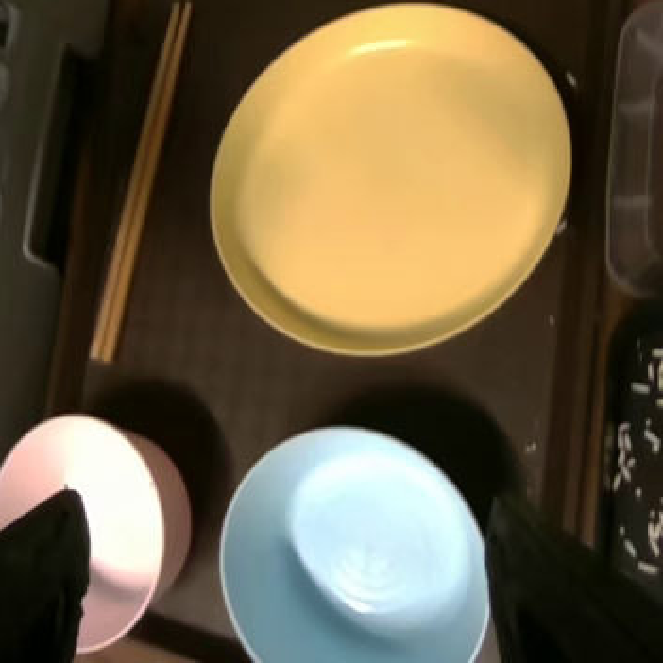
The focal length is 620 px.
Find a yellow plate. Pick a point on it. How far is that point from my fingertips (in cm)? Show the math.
Where the fingertips would meet: pixel (278, 545), depth ≈ 9.5 cm
Yellow plate: pixel (391, 165), depth ≈ 32.4 cm
Forward = object depth − fingertip depth = 32.4 − 9.5 = 22.9 cm
Right of the fingertips ≈ 6.0 cm
Down from the fingertips ≈ -11.7 cm
Straight-line distance = √(forward² + right² + down²) = √(22.9² + 6.0² + (-11.7)²) = 26.4 cm
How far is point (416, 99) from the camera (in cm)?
32.2
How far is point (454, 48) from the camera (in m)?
0.311
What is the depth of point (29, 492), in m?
0.356
